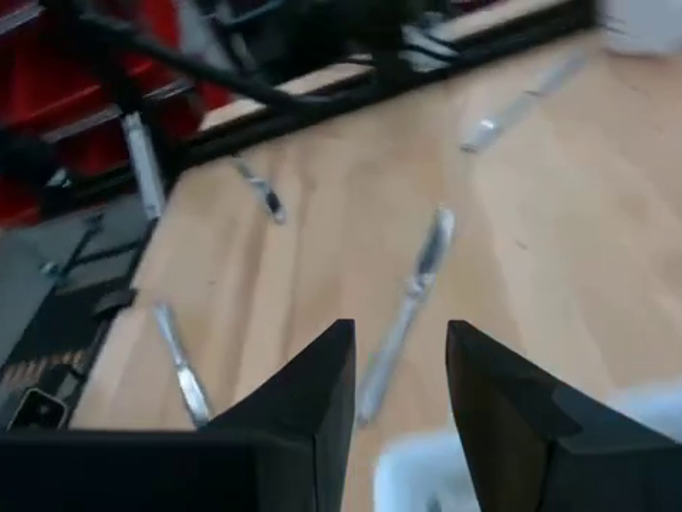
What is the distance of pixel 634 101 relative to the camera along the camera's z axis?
0.450m

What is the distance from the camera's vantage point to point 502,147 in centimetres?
48.1

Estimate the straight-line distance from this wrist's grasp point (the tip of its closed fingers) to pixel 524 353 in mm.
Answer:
241

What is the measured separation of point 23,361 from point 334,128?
2166mm

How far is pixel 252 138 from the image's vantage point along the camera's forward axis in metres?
0.709

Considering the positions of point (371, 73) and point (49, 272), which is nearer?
point (371, 73)

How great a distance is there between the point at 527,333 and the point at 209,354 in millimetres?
282

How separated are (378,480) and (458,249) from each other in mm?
220

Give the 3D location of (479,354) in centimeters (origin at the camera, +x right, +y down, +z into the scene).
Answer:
(2.6, 1.8, 8.4)

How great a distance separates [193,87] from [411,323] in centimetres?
161.8

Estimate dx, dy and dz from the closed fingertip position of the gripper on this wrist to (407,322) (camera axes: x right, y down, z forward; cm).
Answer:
(3.9, 3.4, 26.4)

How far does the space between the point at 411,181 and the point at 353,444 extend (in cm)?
28.8

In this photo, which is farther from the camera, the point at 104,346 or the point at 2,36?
the point at 2,36

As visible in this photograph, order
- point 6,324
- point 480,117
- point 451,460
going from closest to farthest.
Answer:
point 451,460
point 480,117
point 6,324

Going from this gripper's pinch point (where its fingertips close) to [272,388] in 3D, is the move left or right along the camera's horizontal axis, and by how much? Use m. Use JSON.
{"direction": "left", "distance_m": 0.025}

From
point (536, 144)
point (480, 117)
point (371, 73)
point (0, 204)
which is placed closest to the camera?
point (536, 144)

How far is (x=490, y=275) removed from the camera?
14.67 inches

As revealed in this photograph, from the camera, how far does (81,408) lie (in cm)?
45.0

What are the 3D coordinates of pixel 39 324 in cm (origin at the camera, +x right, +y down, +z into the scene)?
(-148.2, 33.9, 229.5)

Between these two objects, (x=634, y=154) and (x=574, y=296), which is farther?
(x=634, y=154)

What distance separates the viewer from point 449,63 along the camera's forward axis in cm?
62.2

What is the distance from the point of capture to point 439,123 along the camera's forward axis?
559 mm

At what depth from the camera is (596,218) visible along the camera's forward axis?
37.1cm

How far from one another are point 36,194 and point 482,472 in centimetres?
89.7

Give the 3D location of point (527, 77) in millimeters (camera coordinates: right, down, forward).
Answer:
(231, -220, 556)

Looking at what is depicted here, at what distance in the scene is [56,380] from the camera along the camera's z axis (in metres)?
0.457

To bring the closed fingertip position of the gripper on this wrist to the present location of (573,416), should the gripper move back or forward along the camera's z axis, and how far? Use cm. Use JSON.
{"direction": "back", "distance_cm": 4.7}
